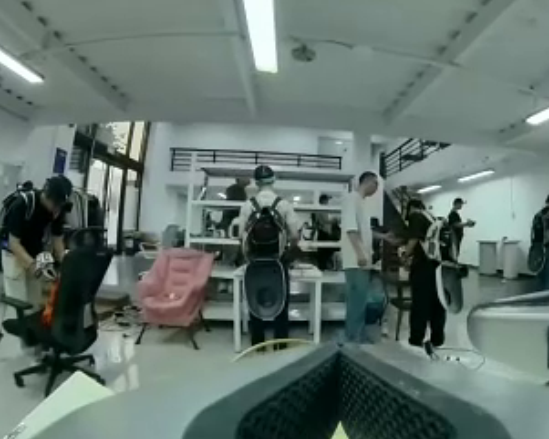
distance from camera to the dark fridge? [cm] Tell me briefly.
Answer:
No dark fridge in view, so I can't say.
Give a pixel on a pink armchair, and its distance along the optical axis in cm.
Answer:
<174, 285>, 283cm
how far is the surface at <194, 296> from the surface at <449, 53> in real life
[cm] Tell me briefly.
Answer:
Best guess: 320cm.
